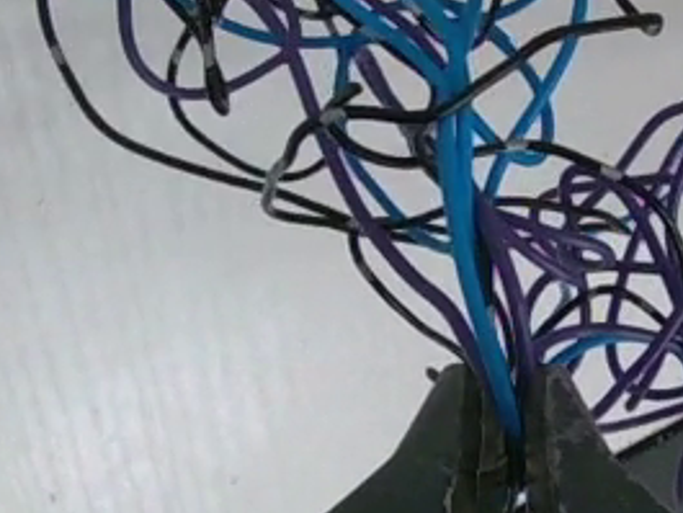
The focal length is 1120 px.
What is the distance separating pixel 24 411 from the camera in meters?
0.251

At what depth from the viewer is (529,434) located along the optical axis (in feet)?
0.374

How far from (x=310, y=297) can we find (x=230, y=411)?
0.110ft

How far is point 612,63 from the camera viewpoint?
28.8 cm

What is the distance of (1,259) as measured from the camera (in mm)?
232

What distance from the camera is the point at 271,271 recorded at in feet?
0.871

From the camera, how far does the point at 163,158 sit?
0.765 feet

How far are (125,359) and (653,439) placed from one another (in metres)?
0.200

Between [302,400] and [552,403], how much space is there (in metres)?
0.172

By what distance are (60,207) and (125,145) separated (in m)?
0.019

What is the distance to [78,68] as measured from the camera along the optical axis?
8.69 inches

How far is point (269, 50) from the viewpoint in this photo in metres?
0.238

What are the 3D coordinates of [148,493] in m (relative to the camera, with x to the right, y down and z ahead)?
(-0.045, 0.057, 0.278)

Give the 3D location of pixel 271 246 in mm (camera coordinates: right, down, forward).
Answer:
(-15, -2, 262)
